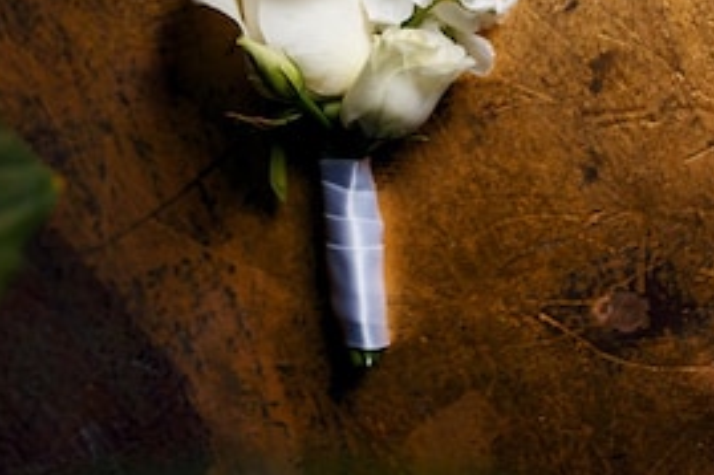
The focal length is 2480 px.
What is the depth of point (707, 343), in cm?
51.7
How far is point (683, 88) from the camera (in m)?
0.514
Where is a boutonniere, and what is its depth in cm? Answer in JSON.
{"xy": [364, 35], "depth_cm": 50.6}
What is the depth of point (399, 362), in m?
0.522
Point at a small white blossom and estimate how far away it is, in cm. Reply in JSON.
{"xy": [402, 80], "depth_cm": 49.6}
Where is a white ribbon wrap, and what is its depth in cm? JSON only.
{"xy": [354, 253], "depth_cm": 50.7}
